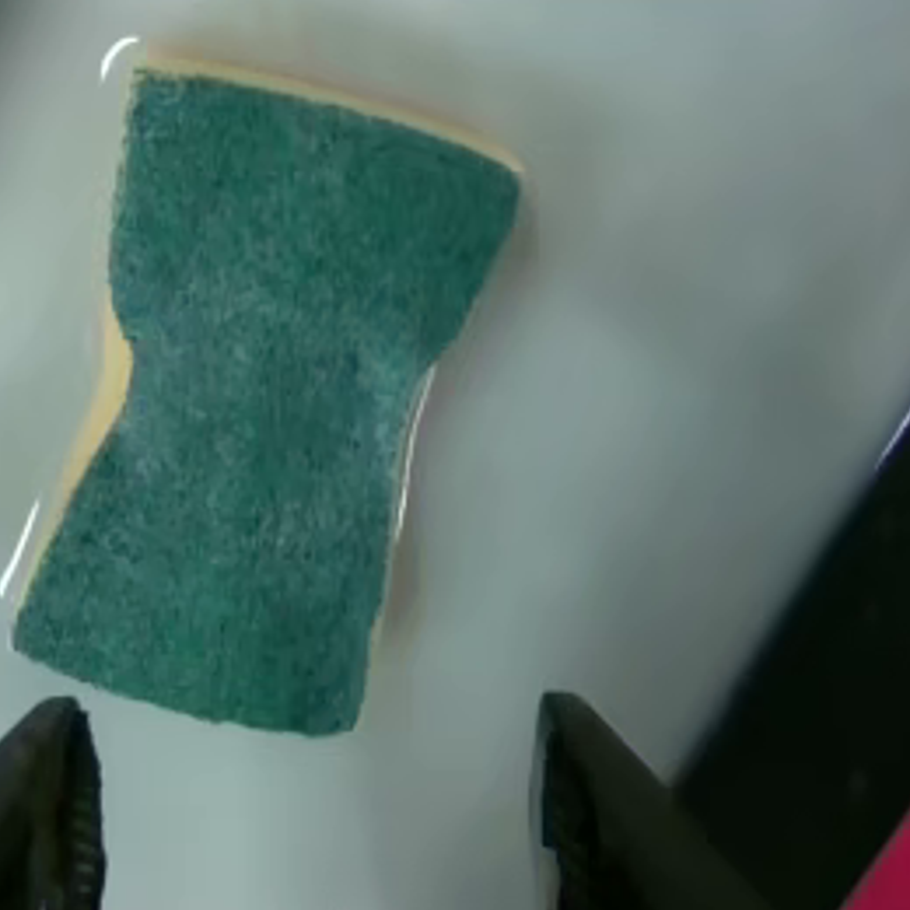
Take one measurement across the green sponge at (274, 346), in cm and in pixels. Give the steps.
True span: about 8.9 cm
Opposite edges: (183, 711), (335, 103)
Span in pixels = sqrt((335 - 183)^2 + (711 - 103)^2) = 627 px
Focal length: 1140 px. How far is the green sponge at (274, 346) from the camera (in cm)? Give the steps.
Depth = focal length * true span / span in pixels = 1140 * 8.9 / 627 = 16.2 cm
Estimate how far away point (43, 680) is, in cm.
19.7
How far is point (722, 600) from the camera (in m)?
0.20
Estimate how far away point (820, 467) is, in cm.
19.6
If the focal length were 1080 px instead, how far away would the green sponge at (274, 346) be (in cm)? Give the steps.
Depth = focal length * true span / span in pixels = 1080 * 8.9 / 627 = 15.3 cm
